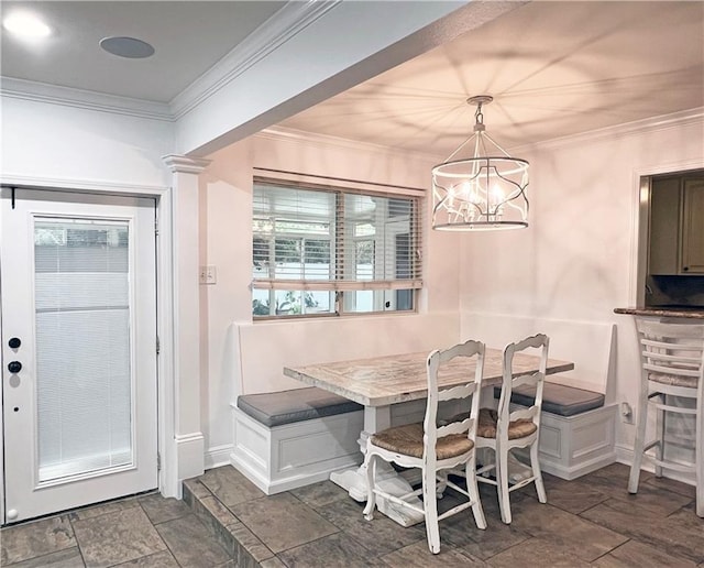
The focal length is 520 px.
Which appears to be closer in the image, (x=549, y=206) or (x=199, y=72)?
(x=199, y=72)

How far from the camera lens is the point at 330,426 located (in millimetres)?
3275

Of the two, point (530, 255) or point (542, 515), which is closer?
point (542, 515)

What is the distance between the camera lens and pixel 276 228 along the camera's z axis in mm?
3779

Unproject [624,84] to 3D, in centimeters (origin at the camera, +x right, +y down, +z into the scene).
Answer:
(147, -107, 282)

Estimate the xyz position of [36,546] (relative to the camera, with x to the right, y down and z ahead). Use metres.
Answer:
(-1.61, 1.34, 2.68)

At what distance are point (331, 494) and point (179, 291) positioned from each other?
60.1 inches

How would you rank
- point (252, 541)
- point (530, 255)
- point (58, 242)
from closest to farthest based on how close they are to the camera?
point (252, 541) → point (58, 242) → point (530, 255)

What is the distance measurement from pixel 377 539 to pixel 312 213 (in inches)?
90.7

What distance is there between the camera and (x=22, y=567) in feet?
8.20

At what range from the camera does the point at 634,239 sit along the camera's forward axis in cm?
362

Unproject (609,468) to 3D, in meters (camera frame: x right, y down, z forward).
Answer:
(1.76, 1.26, 3.57)

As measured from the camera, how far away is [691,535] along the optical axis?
8.73ft

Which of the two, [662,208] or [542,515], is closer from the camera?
[542,515]

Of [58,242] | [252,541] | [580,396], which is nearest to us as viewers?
[252,541]

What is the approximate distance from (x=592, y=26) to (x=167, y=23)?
5.62 feet

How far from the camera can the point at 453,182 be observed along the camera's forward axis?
15.7 ft

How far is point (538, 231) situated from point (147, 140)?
117 inches

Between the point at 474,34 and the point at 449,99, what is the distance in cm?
84

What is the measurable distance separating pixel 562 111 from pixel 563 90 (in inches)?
16.9

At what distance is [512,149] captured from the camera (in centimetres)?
432

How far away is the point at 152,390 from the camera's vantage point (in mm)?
3322

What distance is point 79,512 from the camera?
305 cm
